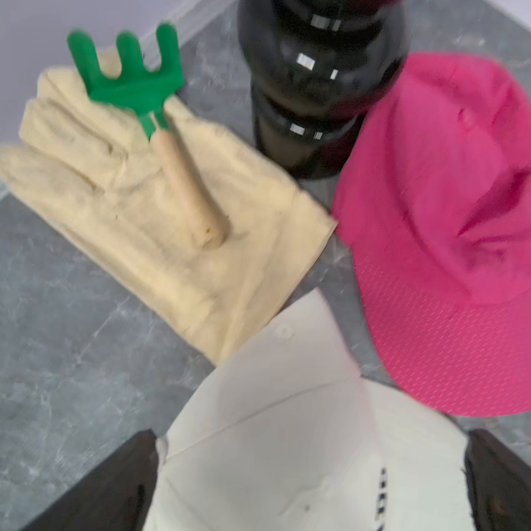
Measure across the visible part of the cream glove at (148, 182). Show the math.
True size ≈ 24.6 cm
Edges: (37, 88), (286, 300)
Apparent size = √((286 - 37)² + (300 - 88)²) = 327 px
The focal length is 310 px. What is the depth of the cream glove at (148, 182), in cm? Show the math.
Depth = focal length × true size / apparent size = 310 × 24.6 / 327 = 23.3 cm
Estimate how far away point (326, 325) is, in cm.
22.7
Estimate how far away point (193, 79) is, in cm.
27.5
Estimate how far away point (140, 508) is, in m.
0.087
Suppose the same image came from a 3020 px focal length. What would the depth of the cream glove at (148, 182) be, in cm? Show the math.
Depth = focal length × true size / apparent size = 3020 × 24.6 / 327 = 227.2 cm
